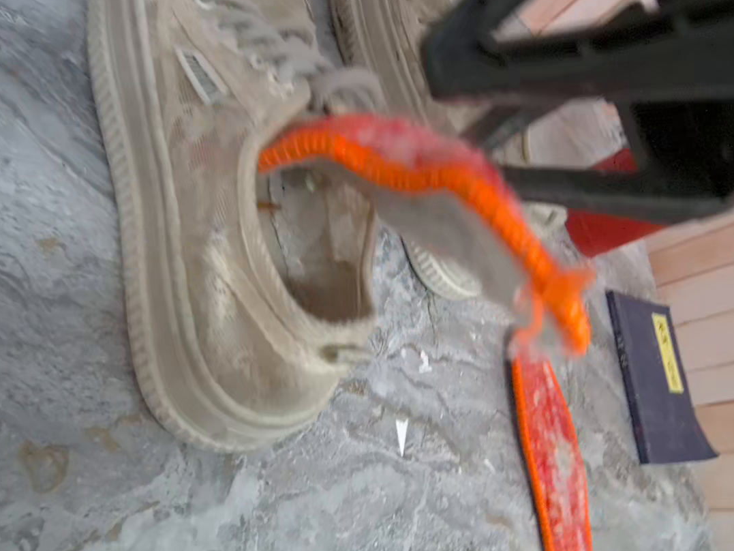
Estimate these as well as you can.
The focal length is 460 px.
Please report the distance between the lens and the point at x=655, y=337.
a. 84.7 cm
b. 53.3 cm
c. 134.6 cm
b
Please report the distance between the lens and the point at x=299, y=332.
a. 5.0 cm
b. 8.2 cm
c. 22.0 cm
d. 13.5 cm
d
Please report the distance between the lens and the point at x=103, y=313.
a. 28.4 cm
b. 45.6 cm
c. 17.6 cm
c
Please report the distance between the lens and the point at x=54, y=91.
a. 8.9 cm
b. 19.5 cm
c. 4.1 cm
b
